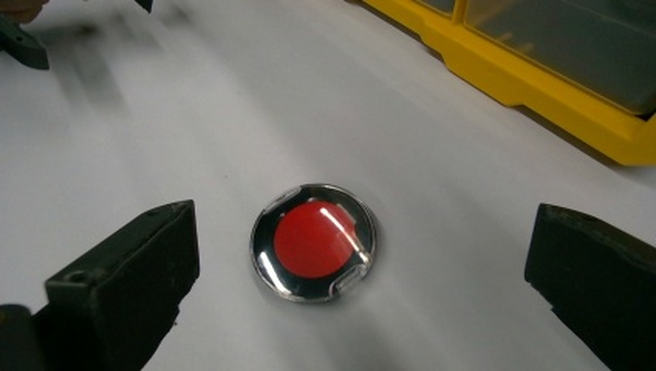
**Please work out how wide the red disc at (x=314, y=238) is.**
Approx. 40 millimeters

